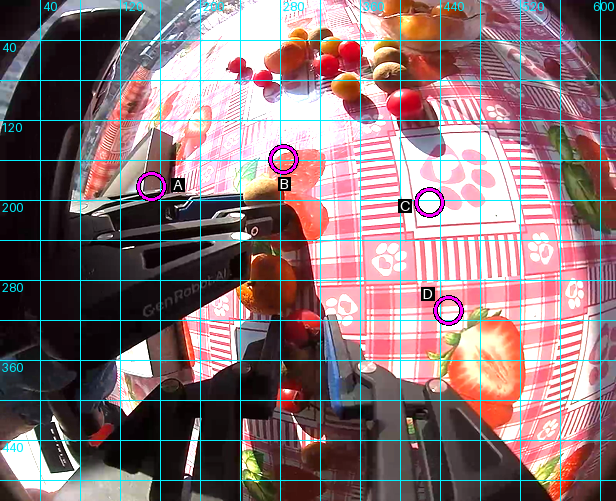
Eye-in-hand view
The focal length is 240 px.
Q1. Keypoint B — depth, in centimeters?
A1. 16.8 cm.

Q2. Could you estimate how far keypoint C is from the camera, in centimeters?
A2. 11.9 cm.

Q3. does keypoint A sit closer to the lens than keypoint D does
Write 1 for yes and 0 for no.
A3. 0

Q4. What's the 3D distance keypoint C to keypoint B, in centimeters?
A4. 10.9 cm.

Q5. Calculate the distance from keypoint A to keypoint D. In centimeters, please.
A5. 28.6 cm.

